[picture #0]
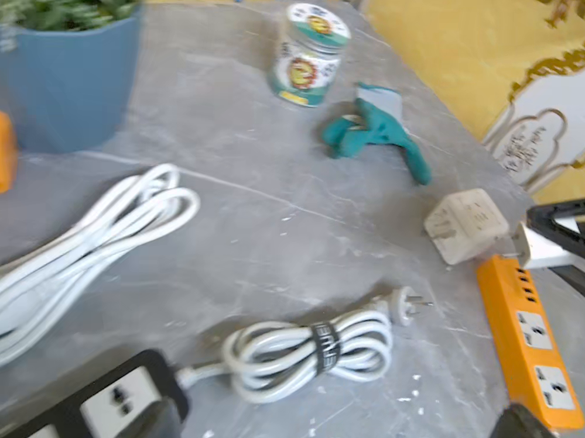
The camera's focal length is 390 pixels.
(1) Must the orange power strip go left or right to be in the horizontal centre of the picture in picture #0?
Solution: left
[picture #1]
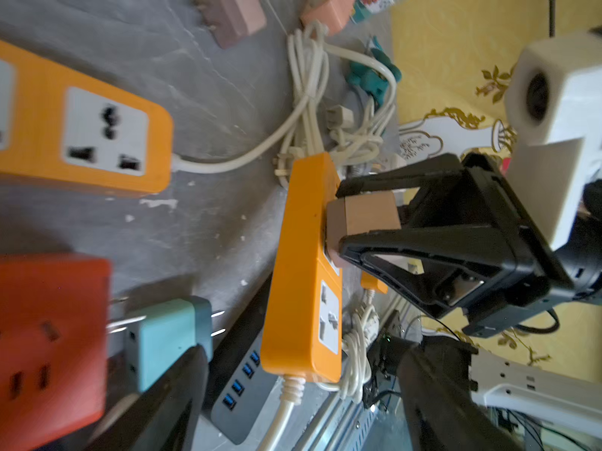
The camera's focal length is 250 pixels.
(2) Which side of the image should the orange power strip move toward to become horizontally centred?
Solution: right
